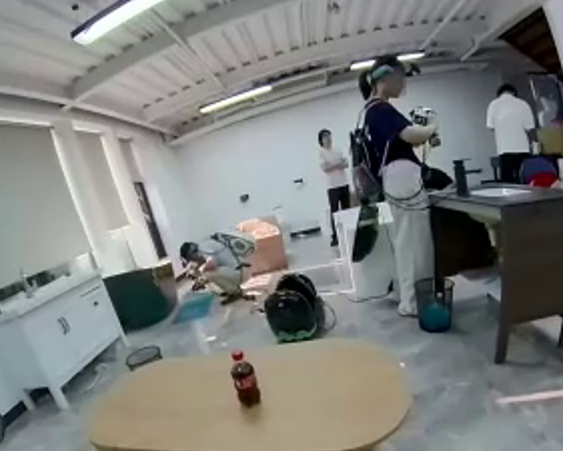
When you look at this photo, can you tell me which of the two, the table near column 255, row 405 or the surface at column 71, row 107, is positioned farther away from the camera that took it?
The surface at column 71, row 107.

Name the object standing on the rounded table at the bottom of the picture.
A bottle of dark soda

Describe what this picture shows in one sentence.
A bright indoor room with several people, sinks and cabinets along the sides, and a wooden table with a bottle of dark drink in the foreground.

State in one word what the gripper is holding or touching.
Nothing

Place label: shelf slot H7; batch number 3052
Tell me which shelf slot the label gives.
Slot H7

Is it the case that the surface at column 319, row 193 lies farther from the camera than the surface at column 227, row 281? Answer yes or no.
Yes.

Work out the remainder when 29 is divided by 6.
5

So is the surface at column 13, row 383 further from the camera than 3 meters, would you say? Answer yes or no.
No.

